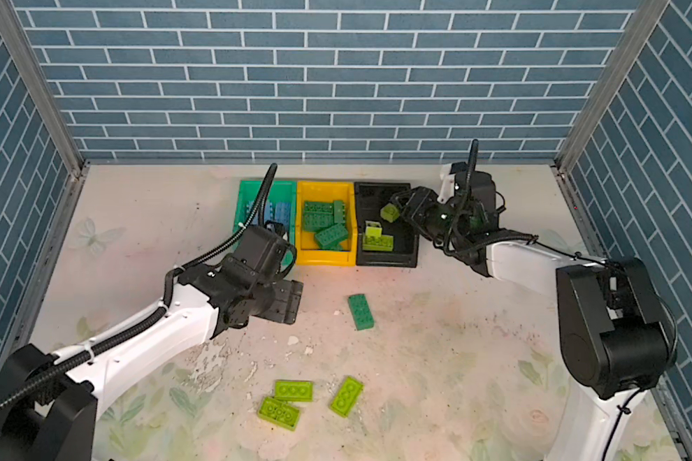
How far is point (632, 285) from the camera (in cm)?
55.2
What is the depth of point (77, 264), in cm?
106.2
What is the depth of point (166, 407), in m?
0.868
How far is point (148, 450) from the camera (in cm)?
82.6
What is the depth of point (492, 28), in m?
1.004
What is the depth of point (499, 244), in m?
0.719
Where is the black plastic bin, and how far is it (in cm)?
(374, 198), 115.6 cm
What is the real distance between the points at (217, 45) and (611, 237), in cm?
92.9
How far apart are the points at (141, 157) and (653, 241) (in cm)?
111.7
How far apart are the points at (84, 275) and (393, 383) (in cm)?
64.5
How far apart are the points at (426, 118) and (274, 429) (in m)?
0.741
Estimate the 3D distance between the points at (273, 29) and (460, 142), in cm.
52.9
